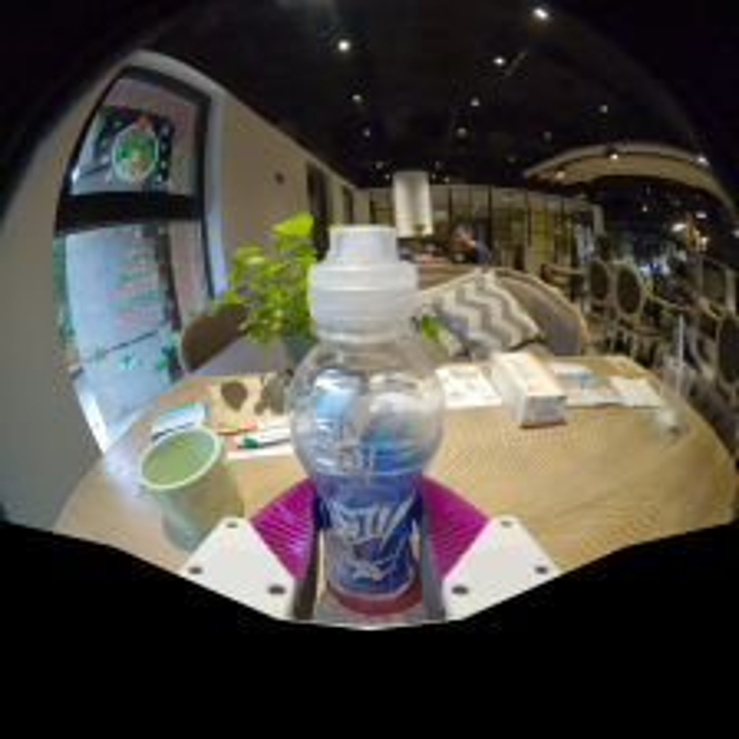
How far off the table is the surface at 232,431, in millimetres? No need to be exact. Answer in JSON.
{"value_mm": 0}
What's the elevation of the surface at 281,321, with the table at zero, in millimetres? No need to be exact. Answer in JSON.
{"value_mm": 137}
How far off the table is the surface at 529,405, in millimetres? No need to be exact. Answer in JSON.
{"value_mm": 35}
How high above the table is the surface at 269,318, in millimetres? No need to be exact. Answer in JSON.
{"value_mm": 143}
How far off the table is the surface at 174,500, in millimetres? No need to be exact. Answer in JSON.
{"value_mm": 64}
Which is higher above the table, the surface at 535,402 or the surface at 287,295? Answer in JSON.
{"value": "surface at 287,295"}
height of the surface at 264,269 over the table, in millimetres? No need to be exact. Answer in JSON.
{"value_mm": 221}
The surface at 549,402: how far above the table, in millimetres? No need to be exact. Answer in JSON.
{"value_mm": 38}
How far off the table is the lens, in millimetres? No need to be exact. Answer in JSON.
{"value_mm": 238}
